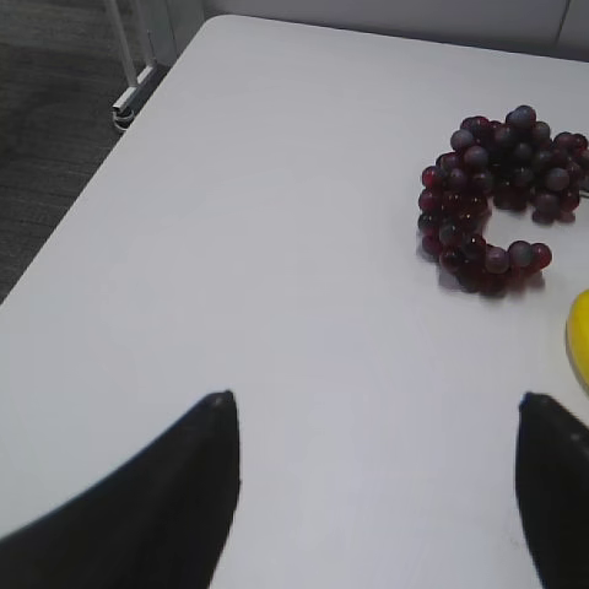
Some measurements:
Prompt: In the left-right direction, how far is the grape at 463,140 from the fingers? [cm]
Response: Should be 7.2 centimeters right.

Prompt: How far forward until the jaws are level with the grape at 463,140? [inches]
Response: The grape at 463,140 is 15.3 inches ahead.

